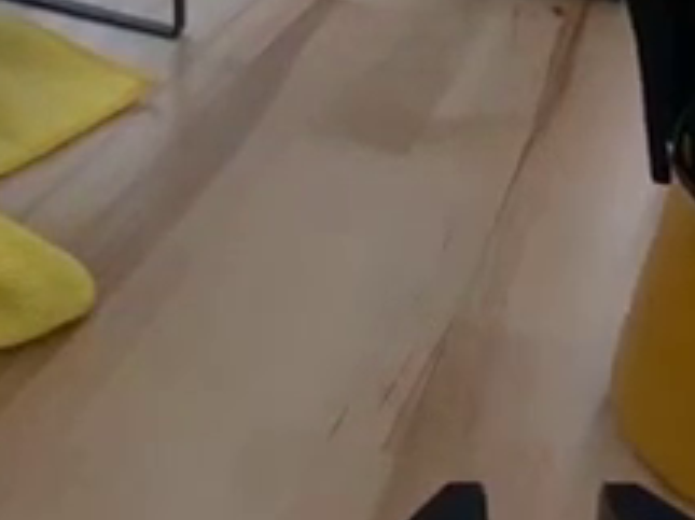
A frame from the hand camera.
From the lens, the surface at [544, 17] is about 620 mm away.
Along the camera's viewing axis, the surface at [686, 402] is 293 mm out.
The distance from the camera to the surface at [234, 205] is 427 mm.
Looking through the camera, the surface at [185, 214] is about 417 mm away.
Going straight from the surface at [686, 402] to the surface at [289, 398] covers 125 mm.
